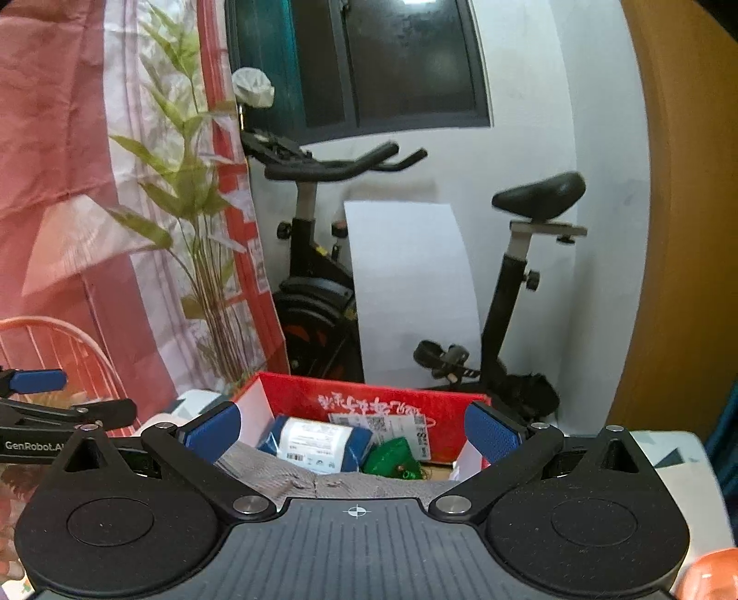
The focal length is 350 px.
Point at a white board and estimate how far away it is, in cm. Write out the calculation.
Position in the image: (410, 286)
Edges: (355, 298), (474, 284)
Apparent span = sqrt((474 - 355)^2 + (298 - 284)^2) = 120 px
Actual span ≈ 32.9 cm
Depth = focal length * actual span / apparent span = 350 * 32.9 / 120 = 96.0 cm
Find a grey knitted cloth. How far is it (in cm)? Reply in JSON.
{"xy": [350, 482], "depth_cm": 32.9}
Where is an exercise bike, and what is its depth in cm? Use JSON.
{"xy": [323, 286], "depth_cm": 98.5}
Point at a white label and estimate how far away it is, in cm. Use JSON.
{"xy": [318, 438], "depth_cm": 41.0}
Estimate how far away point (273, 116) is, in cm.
123.4
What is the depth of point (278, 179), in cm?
69.6
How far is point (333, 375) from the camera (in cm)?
109.5
